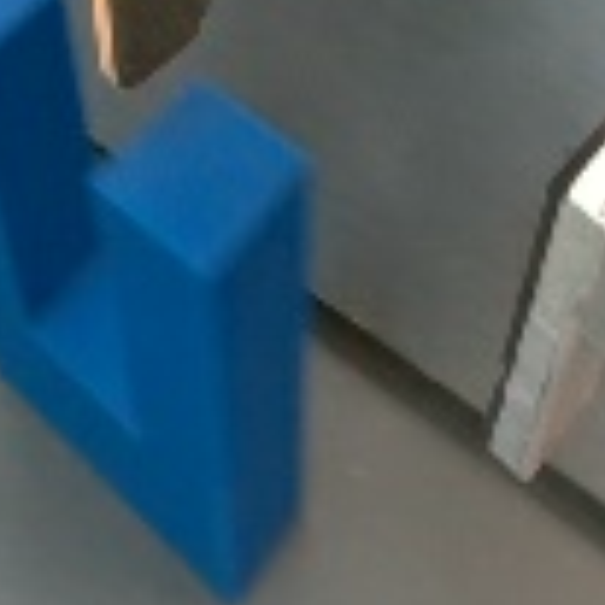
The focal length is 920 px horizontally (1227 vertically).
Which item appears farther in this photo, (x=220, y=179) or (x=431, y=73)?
(x=431, y=73)

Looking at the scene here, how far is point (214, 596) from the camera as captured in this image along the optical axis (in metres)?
0.242

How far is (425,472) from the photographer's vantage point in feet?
0.861

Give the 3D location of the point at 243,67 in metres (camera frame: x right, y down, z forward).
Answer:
(-0.019, -0.055, 0.293)

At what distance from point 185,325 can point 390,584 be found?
0.318ft

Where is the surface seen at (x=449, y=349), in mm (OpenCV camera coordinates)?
(42, 10, 265)

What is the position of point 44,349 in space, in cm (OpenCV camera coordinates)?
(-6.8, 0.9, 23.9)

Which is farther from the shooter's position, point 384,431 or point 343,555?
point 384,431

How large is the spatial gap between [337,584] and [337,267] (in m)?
0.073

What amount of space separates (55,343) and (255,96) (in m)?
0.092

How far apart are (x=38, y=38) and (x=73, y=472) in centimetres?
9.7

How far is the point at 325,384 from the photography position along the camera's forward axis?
277 mm

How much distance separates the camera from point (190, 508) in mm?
223

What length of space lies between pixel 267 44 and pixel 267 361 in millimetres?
116

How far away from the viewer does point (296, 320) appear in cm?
20.1

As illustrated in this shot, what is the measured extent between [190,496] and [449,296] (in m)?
0.090

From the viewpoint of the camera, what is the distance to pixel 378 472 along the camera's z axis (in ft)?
0.861

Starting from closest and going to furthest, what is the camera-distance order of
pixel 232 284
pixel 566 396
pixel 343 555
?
pixel 566 396, pixel 232 284, pixel 343 555

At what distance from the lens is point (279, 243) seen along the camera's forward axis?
18.1 cm

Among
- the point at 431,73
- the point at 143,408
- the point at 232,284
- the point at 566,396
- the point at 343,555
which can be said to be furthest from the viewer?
the point at 431,73

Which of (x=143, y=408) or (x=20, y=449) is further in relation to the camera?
(x=20, y=449)

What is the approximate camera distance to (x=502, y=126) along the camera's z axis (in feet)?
0.854

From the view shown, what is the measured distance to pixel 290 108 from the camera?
0.939 feet
